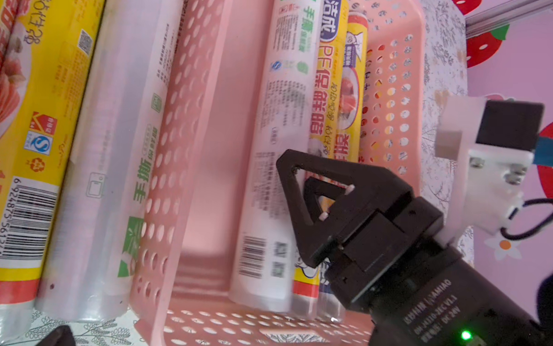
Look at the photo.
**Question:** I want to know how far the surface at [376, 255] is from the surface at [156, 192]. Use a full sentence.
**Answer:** The direct distance between the surface at [376, 255] and the surface at [156, 192] works out to 0.125 m.

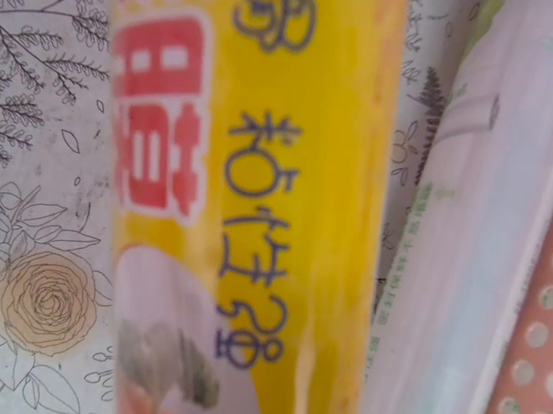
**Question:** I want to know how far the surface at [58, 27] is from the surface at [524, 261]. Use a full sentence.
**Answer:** The direct distance between the surface at [58, 27] and the surface at [524, 261] works out to 0.186 m.

